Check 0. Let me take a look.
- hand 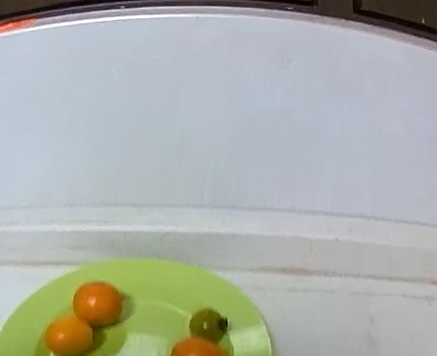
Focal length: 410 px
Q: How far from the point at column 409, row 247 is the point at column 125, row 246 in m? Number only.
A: 0.31
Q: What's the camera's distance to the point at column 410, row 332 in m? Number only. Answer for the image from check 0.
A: 0.36
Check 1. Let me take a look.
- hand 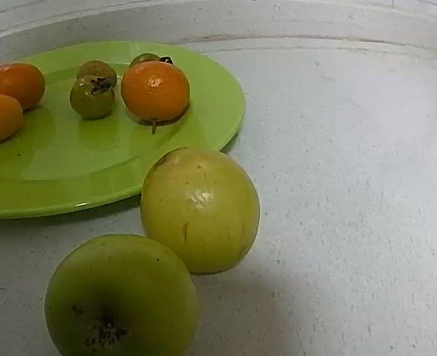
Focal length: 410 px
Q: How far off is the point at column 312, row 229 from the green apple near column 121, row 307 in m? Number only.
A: 0.12
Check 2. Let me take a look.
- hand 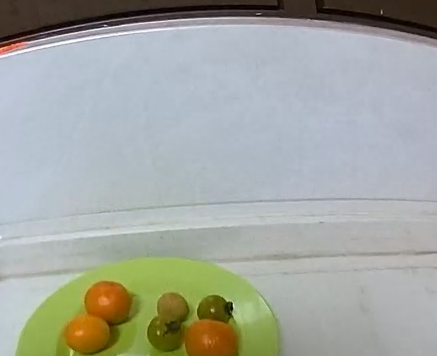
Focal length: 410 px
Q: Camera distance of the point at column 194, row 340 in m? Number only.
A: 0.29
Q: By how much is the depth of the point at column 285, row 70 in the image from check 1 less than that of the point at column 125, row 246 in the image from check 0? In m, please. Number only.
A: 0.05
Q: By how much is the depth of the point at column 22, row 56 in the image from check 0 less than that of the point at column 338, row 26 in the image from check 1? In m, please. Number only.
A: 0.10
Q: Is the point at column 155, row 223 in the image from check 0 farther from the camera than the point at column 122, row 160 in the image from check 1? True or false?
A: true
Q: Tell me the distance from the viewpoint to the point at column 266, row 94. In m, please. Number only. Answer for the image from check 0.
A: 0.37
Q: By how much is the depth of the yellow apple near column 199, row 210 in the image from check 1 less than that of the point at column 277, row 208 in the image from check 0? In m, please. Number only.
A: 0.27
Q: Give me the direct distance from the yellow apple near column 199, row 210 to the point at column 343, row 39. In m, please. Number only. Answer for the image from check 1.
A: 0.39
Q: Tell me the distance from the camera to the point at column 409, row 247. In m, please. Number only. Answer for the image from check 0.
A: 0.42
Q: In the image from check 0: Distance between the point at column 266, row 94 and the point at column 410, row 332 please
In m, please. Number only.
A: 0.26
